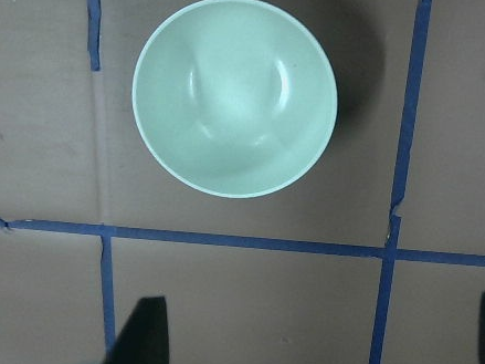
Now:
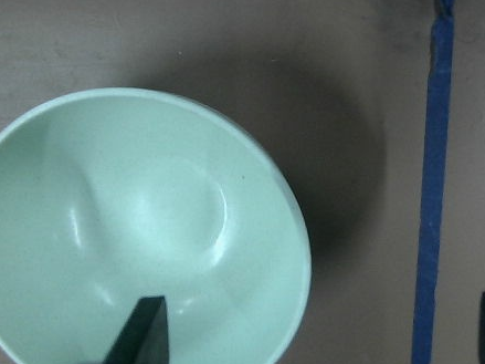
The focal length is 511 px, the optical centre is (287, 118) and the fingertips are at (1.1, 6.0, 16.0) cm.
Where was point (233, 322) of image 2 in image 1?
[282, 155]
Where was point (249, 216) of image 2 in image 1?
[298, 88]
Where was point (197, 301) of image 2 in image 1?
[260, 143]
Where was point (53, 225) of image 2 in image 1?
[179, 85]
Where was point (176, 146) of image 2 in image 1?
[256, 40]
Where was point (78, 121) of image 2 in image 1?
[203, 18]
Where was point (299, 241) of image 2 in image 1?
[330, 102]
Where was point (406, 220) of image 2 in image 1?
[395, 101]
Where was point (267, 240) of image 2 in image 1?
[308, 103]
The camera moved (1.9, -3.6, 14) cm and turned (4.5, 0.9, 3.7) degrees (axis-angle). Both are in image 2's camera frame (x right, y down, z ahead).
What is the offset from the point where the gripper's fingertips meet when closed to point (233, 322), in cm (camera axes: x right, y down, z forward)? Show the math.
Same point in image 1: (282, 155)
Lens distortion: small
Corrected for the turn = (282, 155) rotated by (-4.5, -0.9, -3.7) degrees = (278, 196)
Disparity in y = 196 - 322 = -126 px
Pixels from centre = 196 - 118 = 78 px
Depth = (focal length · move down - pixels from centre · move ahead) / disparity = (511 · (-3.6) - 78 · 14) / (-126) = (-1839.6 - 1092) / (-126) = -2931.6 / (-126) = 23.3 cm
Right of the camera = (x - centre x) · depth / focal length = (233 - 287) · 23.3 / 511 = -2.5 cm
Down from the camera = (y - centre y) · depth / focal length = (322 - 118) · 23.3 / 511 = 9.3 cm
Offset = (right, down, depth) - fingertips = (-2.5, 9.3, 23.3) - (1.1, 6.0, 16.0) = (-3.6, 3.3, 7.3) cm
If I closed now, would that point be between the fingertips? no
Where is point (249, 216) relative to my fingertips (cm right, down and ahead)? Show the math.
Same point in image 1: (298, 88)
Lens distortion: small
Corrected for the turn = (298, 88) rotated by (-4.5, -0.9, -3.7) degrees = (289, 128)
Disparity in y = 128 - 216 = -88 px
Pixels from centre = 128 - 118 = 10 px
Depth = (focal length · move down - pixels from centre · move ahead) / disparity = (511 · (-3.6) - 10 · 14) / (-88) = (-1839.6 - 140) / (-88) = -1979.6 / (-88) = 22.5 cm
Right of the camera = (x - centre x) · depth / focal length = (249 - 287) · 22.5 / 511 = -1.7 cm
Down from the camera = (y - centre y) · depth / focal length = (216 - 118) · 22.5 / 511 = 4.3 cm
Offset = (right, down, depth) - fingertips = (-1.7, 4.3, 22.5) - (1.1, 6.0, 16.0) = (-2.8, -1.7, 6.5) cm
If I closed now, would that point be between the fingertips? no
